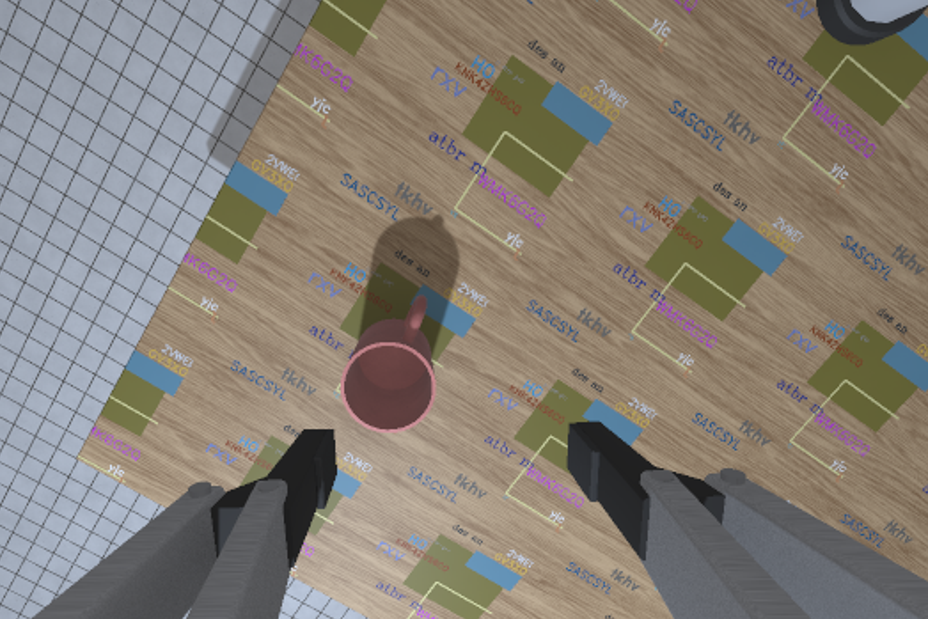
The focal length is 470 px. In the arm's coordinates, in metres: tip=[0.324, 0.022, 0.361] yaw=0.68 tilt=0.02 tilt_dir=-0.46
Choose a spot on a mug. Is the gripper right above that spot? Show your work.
Mug: pixel (391, 375)
Going straight down, the gripper lands at: (423, 299)
Offset right in the picture: about -0.037 m
Offset up in the picture: about -0.077 m
Picture right, in the arm's axes = (cos(yaw), sin(yaw)) = (cos(0.68), sin(0.68)) = (0.778, 0.629)
Picture up, in the arm's axes = (-sin(yaw), cos(yaw)) = (-0.629, 0.778)
Move = offset right * picture right + offset up * picture up = -0.037 * (0.778, 0.629) + (-0.077) * (-0.629, 0.778) = (0.020, -0.083) m
Target = tip + move = (0.324, 0.022) + (0.020, -0.083) = (0.344, -0.061) m
Distance to move = sqrt(0.020^2 + (-0.083)^2) = 0.085 m
Lined up (within 0.02 m)? 0.085 >= 0.02, so no
